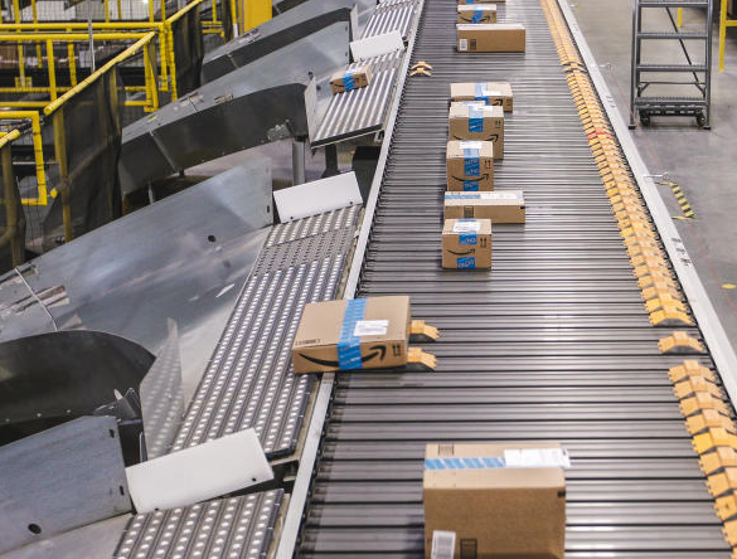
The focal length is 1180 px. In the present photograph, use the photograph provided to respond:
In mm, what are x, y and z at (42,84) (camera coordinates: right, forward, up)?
(-2997, 11214, 1788)

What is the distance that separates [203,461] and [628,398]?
134 cm

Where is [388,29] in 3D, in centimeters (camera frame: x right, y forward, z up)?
(17, 971, 203)

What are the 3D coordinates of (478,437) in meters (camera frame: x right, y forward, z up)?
(0.33, 3.50, -0.47)

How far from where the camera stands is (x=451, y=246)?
4.74m

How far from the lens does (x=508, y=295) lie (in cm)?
455

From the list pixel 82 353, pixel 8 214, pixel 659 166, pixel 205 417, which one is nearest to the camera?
pixel 205 417

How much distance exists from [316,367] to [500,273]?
3.72 ft

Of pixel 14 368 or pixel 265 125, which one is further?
pixel 265 125

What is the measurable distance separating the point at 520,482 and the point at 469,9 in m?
6.75

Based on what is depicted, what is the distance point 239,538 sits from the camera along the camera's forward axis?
315cm

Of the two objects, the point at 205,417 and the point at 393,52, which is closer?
the point at 205,417

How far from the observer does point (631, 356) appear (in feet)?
13.1

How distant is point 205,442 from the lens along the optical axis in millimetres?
3602

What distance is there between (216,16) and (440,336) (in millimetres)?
10919

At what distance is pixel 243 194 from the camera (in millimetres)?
6437

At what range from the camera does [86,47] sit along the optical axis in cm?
1258

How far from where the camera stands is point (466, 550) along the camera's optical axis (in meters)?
2.89

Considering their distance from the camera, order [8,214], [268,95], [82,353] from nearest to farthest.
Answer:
[82,353] → [8,214] → [268,95]

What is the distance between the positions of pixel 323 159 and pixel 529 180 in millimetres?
7097

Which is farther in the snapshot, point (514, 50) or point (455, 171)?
point (514, 50)

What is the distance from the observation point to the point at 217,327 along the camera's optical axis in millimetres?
5786

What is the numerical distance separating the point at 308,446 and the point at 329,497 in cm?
22
